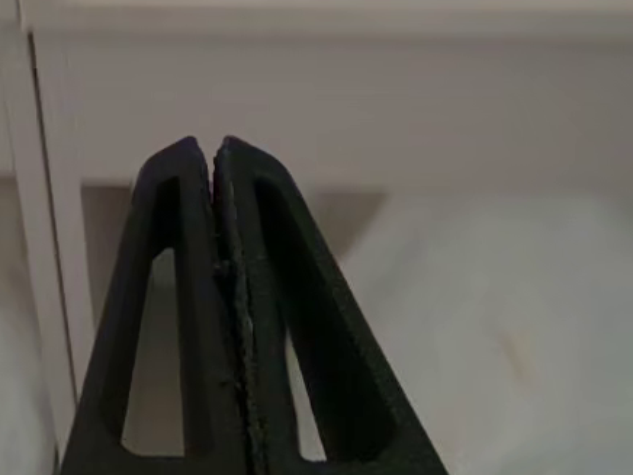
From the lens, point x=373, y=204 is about 62.9 centimeters away.
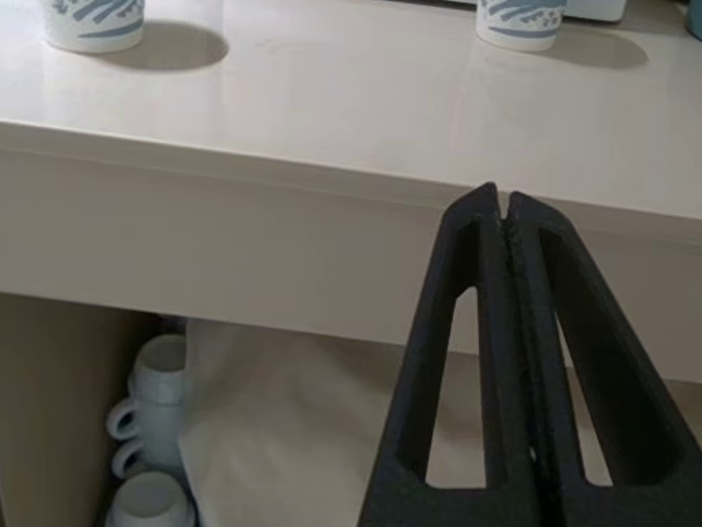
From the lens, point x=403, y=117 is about 46.1 centimeters away.
